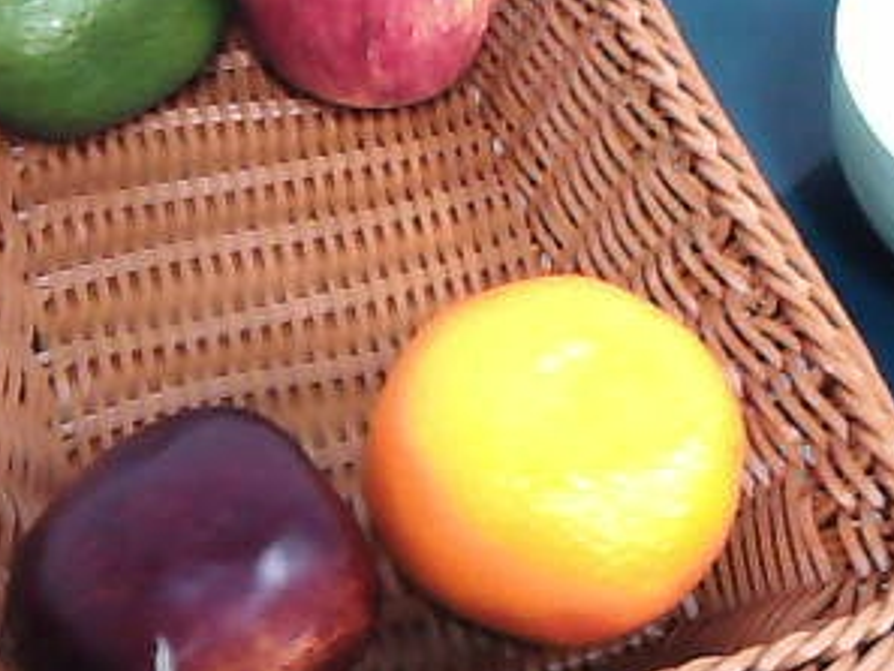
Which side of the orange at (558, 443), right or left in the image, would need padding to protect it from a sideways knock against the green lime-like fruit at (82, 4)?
Left
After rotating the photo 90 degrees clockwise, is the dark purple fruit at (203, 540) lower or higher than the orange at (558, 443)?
Higher
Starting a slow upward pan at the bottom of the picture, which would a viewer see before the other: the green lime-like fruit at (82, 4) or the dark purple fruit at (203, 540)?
The dark purple fruit
